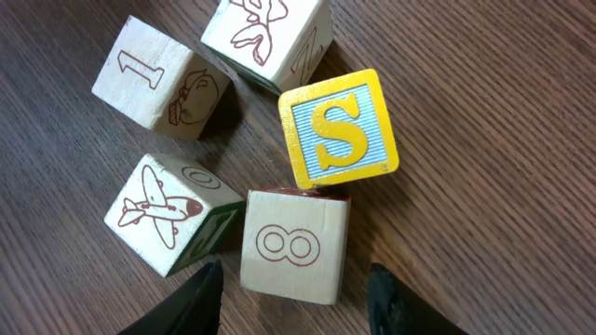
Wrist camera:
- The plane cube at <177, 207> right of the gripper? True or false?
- False.
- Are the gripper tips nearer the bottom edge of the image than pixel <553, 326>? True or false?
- False.
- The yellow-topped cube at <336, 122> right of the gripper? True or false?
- True.
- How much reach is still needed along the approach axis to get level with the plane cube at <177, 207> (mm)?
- 10 mm.
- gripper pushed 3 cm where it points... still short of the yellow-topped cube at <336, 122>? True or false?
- False.
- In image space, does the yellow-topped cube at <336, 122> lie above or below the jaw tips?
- Above.
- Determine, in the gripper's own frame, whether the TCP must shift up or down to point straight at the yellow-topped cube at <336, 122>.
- Up.
